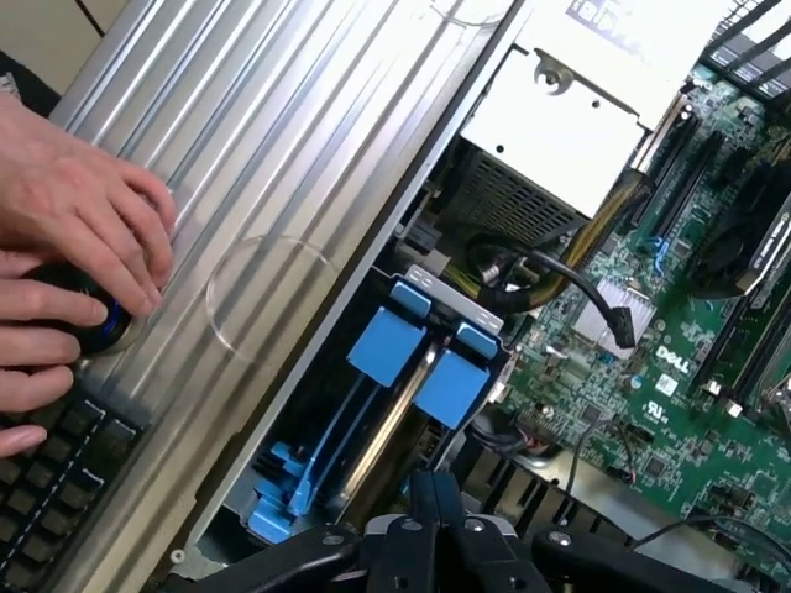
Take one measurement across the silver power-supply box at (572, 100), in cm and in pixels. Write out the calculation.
Physical size ≈ 6.4 cm
Edges: (504, 61), (642, 141)
Size in the image = √((642 - 504)² + (141 - 61)²) = 160 px
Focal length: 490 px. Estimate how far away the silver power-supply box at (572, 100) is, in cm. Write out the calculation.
Distance = focal length × physical size / size in the image = 490 × 6.4 / 160 = 19.6 cm
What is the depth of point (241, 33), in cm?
36.5
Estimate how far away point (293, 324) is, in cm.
35.9
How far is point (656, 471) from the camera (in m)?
0.342
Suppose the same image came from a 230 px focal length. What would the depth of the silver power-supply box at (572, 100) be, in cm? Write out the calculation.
Distance = focal length × physical size / size in the image = 230 × 6.4 / 160 = 9.2 cm
